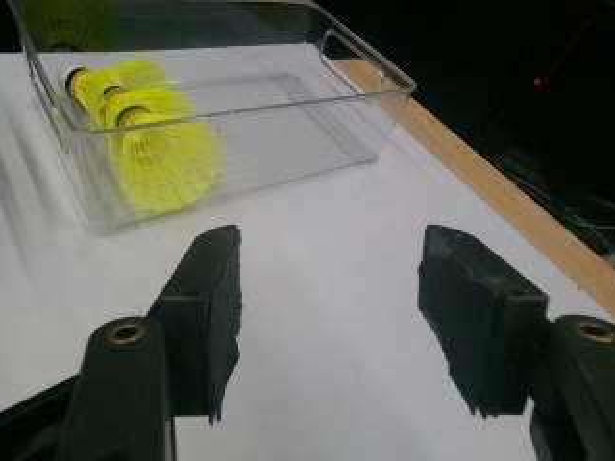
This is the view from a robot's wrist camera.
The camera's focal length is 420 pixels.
closer one (the surface at (600, 141), the surface at (442, 148)): The surface at (442, 148)
distance from camera to the surface at (295, 258): 28.3cm
camera depth of the surface at (77, 323): 21.3cm
camera range to the surface at (479, 139): 169.0cm
range to the surface at (229, 79): 41.2cm
